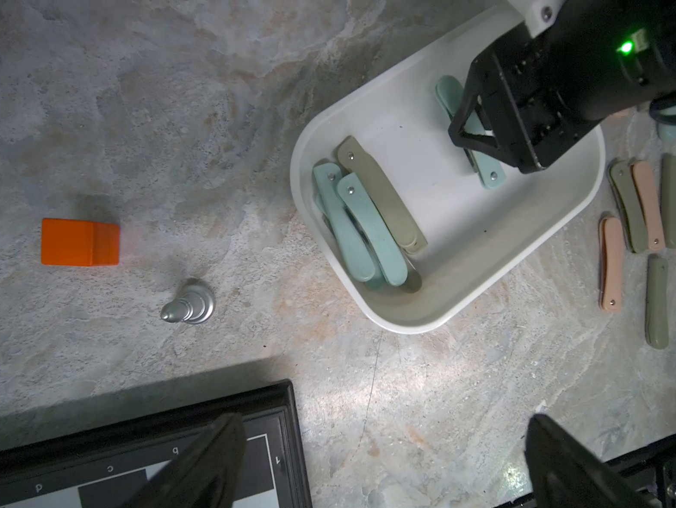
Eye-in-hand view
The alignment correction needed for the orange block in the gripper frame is 202 mm to the left and 13 mm up.
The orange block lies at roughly 193 mm from the camera.
